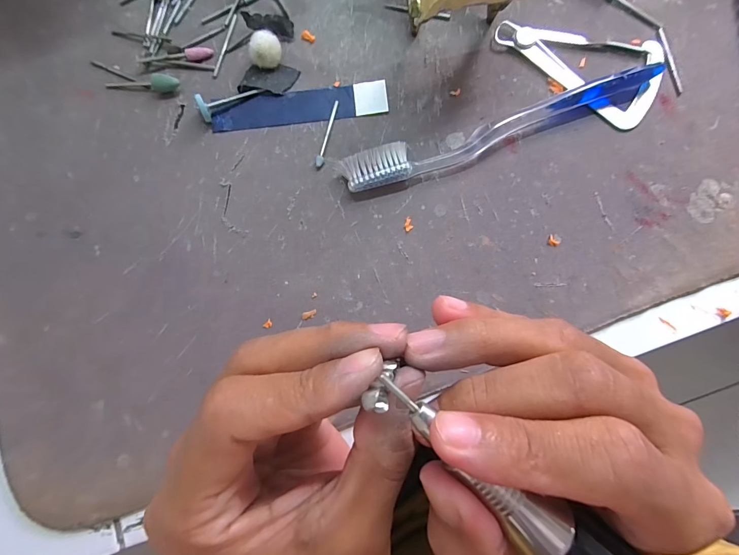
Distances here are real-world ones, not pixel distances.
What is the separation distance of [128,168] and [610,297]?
0.911 feet

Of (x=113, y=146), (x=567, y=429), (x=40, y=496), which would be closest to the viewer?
(x=567, y=429)

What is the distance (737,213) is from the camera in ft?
0.67

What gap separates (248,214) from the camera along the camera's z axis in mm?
206

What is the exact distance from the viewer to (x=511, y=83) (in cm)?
22.0

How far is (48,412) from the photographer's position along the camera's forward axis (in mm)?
186

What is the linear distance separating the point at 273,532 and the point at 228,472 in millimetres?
30

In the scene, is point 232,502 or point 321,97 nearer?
point 232,502

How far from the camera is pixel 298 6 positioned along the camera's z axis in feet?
0.76

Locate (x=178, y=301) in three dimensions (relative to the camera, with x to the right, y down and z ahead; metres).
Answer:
(-0.102, 0.013, 0.197)

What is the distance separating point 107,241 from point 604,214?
10.85 inches

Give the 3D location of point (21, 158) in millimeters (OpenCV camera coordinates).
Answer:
(-202, -69, 214)

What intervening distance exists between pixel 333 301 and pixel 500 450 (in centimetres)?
12.2

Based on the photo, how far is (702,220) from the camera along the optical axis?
0.665ft

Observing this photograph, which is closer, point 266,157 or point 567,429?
point 567,429

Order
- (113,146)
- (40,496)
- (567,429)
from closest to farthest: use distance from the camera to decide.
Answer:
(567,429) → (40,496) → (113,146)

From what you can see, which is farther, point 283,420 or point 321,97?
point 321,97

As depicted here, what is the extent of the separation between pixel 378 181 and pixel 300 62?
94 millimetres

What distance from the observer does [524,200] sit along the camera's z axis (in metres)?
0.21

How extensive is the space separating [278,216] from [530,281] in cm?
14.2

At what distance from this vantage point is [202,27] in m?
0.23

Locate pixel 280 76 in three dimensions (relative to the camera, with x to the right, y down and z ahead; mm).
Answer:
(-53, -120, 220)

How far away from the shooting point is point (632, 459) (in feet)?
0.28
